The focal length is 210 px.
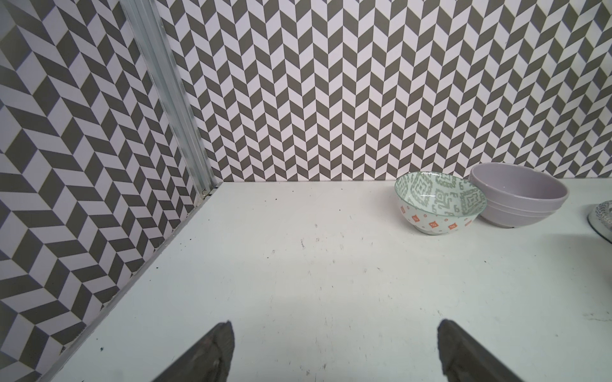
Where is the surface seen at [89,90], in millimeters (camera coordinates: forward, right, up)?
(279, -307, 140)

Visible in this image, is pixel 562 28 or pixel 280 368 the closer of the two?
pixel 280 368

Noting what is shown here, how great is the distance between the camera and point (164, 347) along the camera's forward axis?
209mm

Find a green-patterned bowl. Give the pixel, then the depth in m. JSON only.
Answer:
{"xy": [440, 204], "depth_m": 0.352}

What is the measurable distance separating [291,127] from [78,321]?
409mm

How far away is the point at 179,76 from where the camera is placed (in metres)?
0.39

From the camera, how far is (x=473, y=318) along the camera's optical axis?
218mm

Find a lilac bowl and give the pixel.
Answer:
[516,195]

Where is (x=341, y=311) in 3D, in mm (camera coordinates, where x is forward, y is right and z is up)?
(229, 18, -106)

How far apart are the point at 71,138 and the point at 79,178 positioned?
0.04 meters

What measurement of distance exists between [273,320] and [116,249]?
27.3 centimetres

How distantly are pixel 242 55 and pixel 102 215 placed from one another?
0.32m

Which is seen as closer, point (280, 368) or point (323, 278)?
point (280, 368)

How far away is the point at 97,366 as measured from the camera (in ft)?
0.66

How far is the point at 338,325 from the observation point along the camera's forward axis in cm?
21.7

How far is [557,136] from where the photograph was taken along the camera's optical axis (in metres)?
0.44

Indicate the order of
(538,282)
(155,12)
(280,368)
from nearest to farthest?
1. (280,368)
2. (538,282)
3. (155,12)

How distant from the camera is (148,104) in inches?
14.53

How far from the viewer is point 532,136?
1.444 feet
